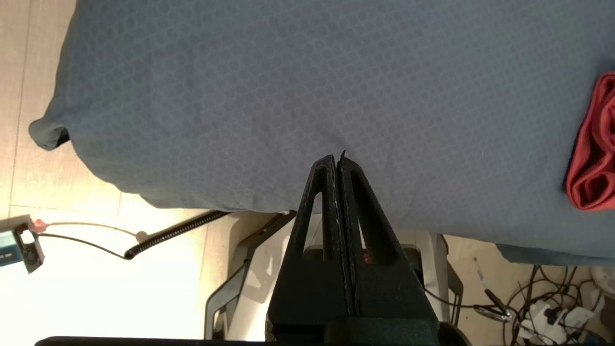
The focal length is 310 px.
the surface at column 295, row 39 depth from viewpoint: 8 inches
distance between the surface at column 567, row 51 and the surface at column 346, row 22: 9 inches
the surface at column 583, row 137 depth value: 11 inches
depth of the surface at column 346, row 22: 8 inches
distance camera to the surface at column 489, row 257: 40 inches
